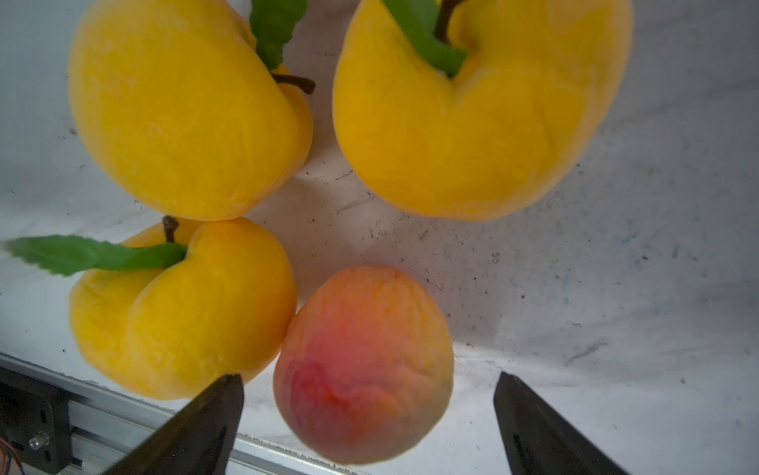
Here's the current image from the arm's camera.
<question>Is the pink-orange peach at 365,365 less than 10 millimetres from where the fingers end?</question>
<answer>no</answer>
